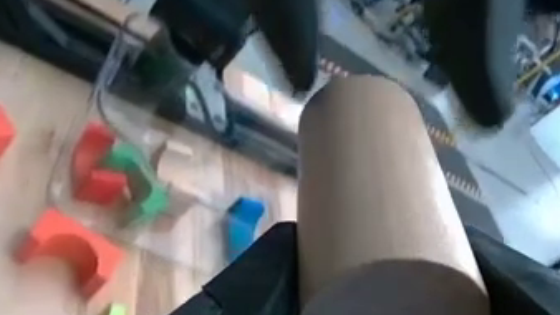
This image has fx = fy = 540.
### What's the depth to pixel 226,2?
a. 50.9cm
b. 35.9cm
a.

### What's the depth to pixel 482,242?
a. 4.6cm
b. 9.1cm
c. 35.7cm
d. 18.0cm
b.

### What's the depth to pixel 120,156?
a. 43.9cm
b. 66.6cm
a.

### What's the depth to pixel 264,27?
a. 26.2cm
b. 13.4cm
b.

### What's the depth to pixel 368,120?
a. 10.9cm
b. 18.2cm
a.

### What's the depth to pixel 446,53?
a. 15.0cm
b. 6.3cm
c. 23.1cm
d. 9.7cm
a.

